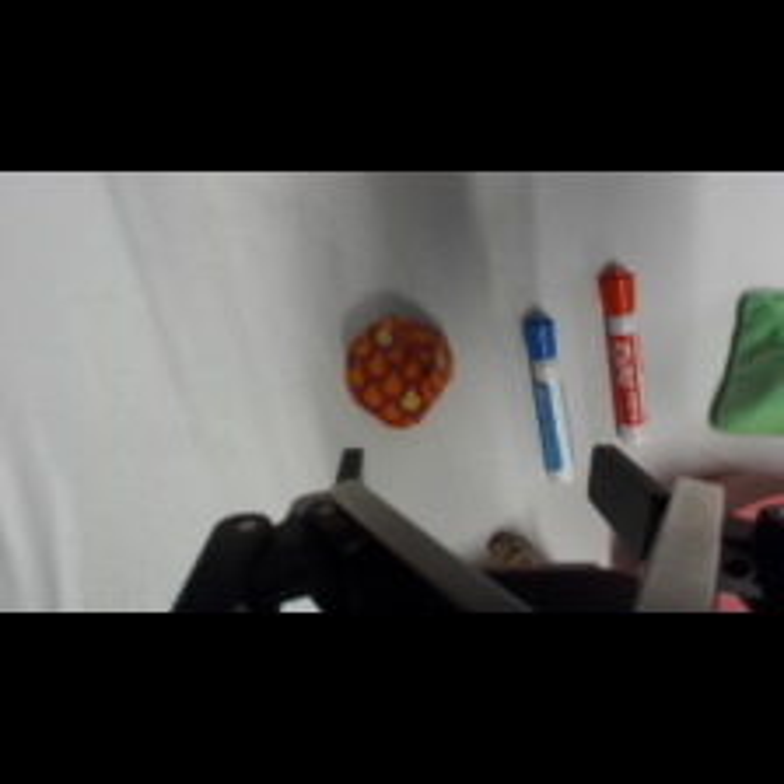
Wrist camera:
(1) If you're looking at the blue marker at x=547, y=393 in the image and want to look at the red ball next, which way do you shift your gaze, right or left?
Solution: left
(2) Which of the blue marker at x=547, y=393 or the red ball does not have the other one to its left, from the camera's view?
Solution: the red ball
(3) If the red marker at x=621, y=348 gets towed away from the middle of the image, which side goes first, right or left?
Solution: right
